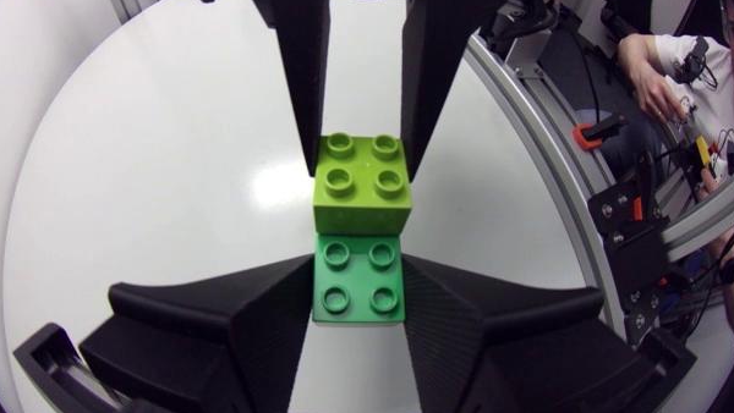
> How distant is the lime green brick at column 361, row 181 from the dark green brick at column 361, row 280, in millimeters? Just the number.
33
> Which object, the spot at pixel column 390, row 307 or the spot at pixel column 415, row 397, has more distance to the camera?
spot at pixel column 415, row 397
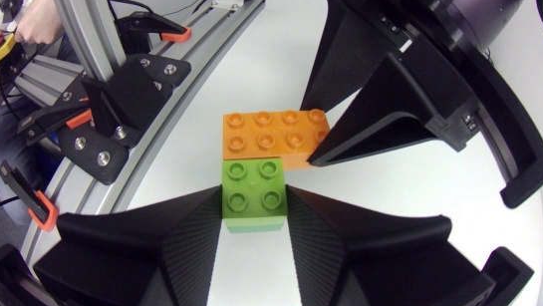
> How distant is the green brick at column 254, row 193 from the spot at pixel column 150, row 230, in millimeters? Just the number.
73
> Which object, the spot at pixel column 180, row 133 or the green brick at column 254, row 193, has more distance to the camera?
spot at pixel column 180, row 133
